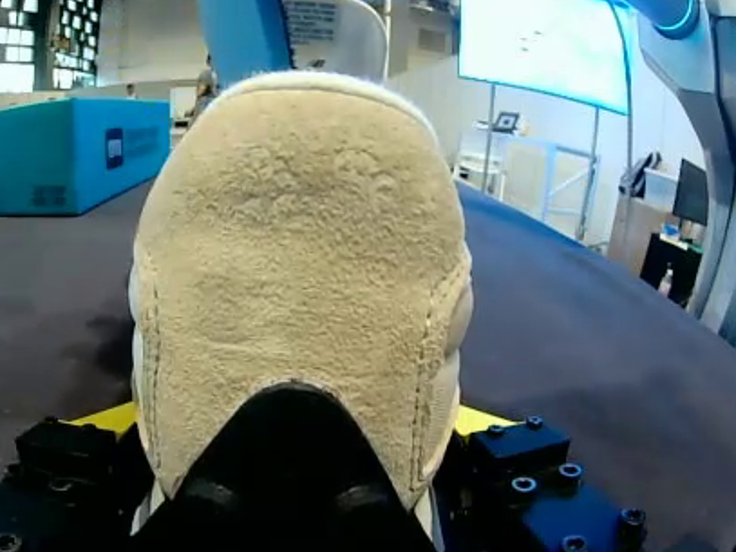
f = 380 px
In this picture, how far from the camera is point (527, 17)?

~156.2 centimeters

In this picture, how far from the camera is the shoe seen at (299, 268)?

~6.5 centimeters

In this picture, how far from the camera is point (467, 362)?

~19.7 centimeters

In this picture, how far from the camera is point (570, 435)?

~14.8 centimeters

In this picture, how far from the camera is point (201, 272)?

~6.3 centimeters

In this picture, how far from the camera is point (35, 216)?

~32.4 centimeters

